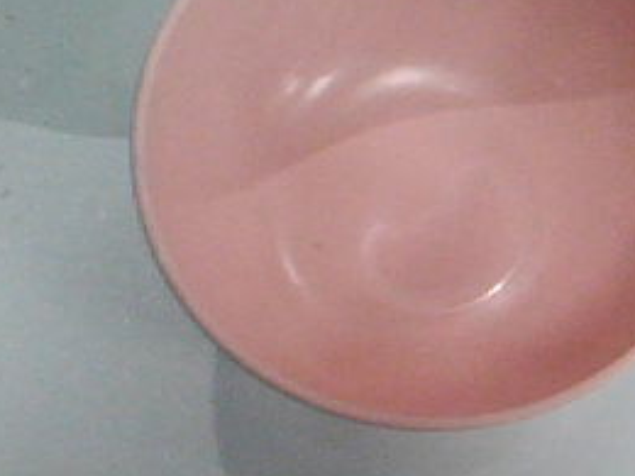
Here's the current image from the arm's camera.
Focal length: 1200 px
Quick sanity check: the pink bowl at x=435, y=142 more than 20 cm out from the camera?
Yes
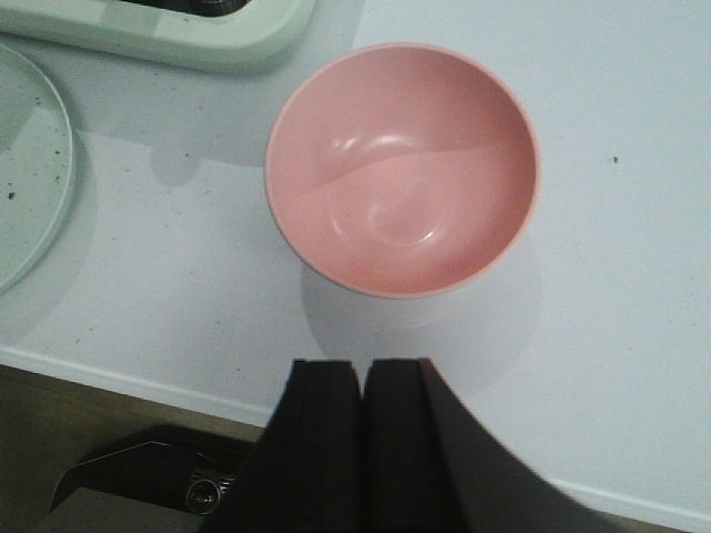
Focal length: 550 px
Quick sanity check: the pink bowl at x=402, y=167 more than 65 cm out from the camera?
No
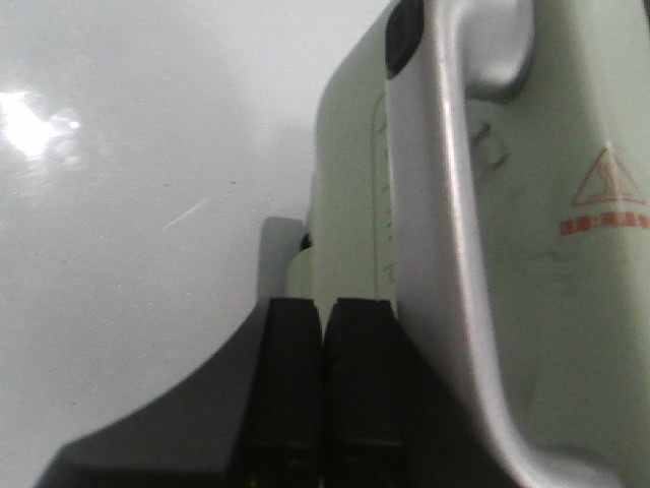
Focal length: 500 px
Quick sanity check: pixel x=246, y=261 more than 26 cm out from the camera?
Yes
